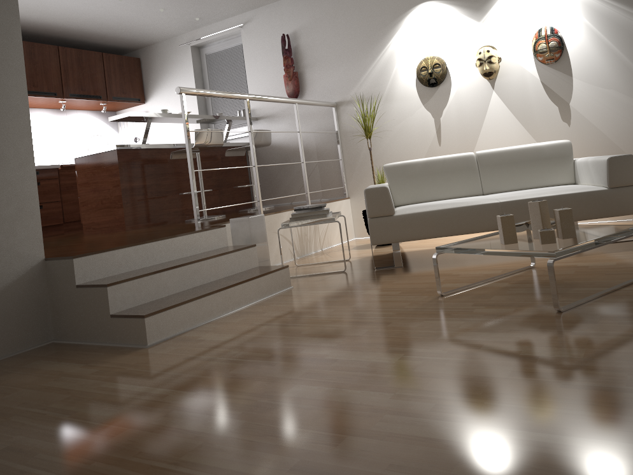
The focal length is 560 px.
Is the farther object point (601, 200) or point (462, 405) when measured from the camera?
point (601, 200)

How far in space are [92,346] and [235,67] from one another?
4.67 meters

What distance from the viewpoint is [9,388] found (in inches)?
94.6

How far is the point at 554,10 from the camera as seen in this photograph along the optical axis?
4655mm

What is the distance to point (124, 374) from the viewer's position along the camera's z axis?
7.82 ft

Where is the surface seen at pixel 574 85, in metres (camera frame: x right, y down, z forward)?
(2.24, -1.31, 4.69)

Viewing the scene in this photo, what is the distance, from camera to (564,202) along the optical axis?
3.65 m

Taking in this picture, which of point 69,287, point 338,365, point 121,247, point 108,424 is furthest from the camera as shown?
point 121,247

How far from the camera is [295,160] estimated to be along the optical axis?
20.8 feet

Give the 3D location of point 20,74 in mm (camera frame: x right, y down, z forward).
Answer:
(-1636, -892, 2988)

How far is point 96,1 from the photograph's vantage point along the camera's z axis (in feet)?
17.8

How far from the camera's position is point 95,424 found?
189 cm

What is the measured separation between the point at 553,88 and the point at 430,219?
6.71 feet

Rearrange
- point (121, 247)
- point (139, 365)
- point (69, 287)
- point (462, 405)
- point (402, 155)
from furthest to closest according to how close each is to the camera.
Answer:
point (402, 155), point (121, 247), point (69, 287), point (139, 365), point (462, 405)

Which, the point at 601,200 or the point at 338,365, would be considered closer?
the point at 338,365

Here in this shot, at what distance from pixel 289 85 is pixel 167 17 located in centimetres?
166

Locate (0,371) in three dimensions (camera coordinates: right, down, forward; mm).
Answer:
(-1448, 603, 2691)

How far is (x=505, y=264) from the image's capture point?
355 centimetres

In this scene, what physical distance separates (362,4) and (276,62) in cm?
124

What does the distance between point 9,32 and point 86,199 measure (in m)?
2.60

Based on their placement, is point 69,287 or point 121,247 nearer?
point 69,287

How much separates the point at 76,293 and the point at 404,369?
1.86 metres

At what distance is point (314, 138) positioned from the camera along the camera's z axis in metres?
6.15
